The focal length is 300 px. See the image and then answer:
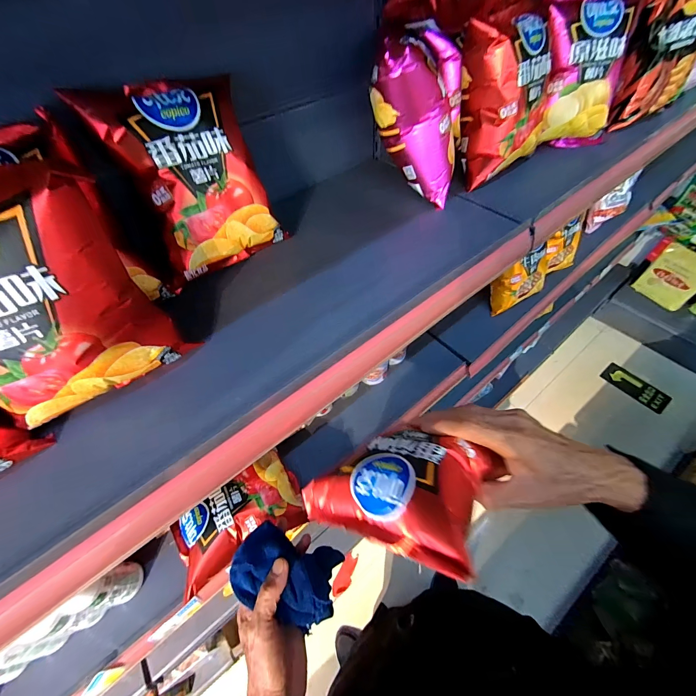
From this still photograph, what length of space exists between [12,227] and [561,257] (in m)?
0.943

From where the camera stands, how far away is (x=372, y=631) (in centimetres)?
43.9

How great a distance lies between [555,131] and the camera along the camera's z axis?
48.5cm

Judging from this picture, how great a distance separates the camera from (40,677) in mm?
432

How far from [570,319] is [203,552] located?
202.2 centimetres

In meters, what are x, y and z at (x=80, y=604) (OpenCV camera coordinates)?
(-0.344, 0.331, 0.388)

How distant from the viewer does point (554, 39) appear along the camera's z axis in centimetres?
42.5

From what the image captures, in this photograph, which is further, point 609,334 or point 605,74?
point 609,334

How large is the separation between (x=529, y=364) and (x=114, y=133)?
1.714 metres

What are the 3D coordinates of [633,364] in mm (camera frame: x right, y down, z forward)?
(1656, 95, 1745)

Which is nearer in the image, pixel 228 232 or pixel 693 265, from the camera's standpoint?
pixel 228 232

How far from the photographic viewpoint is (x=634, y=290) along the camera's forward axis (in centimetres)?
182.5

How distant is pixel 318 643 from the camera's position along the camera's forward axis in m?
1.116

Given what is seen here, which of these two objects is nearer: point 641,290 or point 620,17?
point 620,17

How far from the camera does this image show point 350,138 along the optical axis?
45.8cm

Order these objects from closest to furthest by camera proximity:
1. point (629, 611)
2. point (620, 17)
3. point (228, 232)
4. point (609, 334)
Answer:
1. point (228, 232)
2. point (620, 17)
3. point (629, 611)
4. point (609, 334)

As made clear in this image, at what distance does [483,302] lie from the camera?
75.1 centimetres

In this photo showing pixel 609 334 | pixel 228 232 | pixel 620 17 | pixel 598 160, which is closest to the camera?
pixel 228 232

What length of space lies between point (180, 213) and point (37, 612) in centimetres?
34.4

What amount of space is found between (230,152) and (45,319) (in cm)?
23.2

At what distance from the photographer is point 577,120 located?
47.3 centimetres

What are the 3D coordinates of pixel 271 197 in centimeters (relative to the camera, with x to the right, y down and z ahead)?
(-11.6, -22.8, 45.6)

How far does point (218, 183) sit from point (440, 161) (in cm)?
28.7
